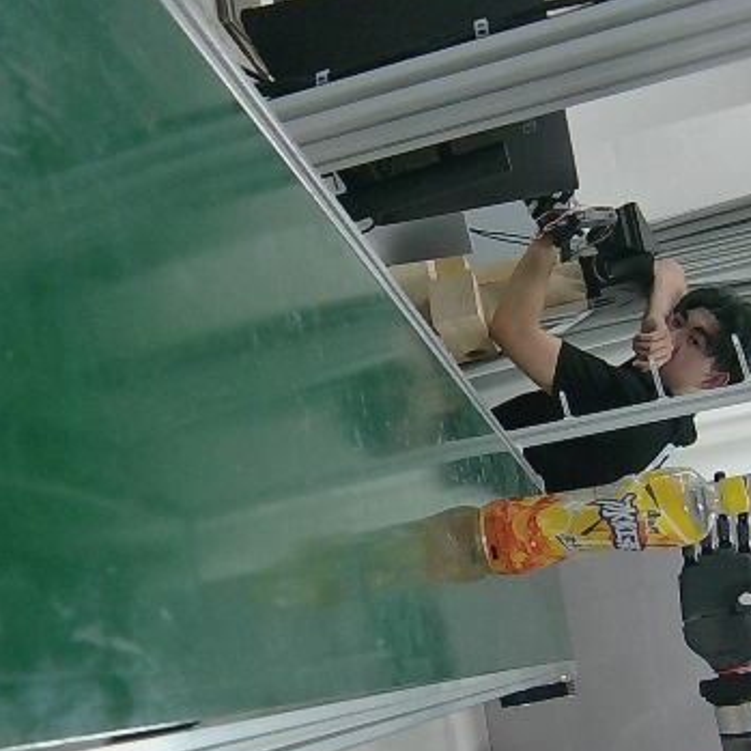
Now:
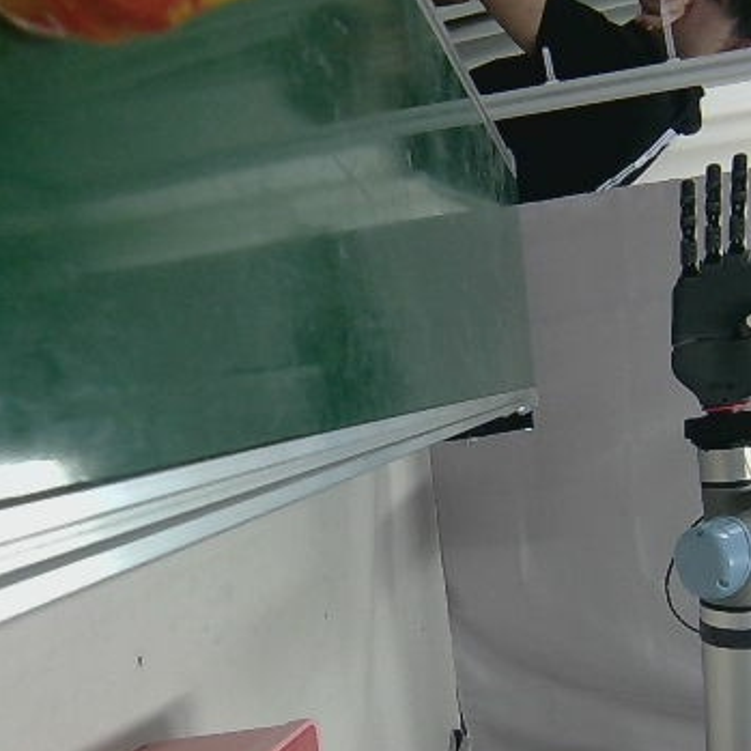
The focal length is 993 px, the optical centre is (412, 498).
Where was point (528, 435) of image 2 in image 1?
[571, 702]
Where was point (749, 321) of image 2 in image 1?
[742, 600]
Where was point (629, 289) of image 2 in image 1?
[645, 576]
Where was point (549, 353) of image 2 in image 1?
[583, 632]
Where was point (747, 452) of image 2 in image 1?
out of view
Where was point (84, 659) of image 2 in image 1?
out of view
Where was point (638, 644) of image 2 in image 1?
out of view
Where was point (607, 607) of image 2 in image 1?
out of view
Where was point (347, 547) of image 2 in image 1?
out of view
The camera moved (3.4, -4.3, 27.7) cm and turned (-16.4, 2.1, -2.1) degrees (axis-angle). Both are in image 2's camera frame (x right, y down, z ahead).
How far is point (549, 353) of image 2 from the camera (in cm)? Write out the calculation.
In image 1: (583, 632)
Lens distortion: small
Corrected for the turn = (583, 632) rotated by (16.4, -2.1, 2.1) degrees = (546, 351)
Parallax in x = 546 − 549 = -3 px, too small to triangulate
Depth by eye ≈ 147.6 cm
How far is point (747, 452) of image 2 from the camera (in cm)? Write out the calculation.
In image 1: out of view, so can't triangulate
Depth by eye ≈ 109.3 cm
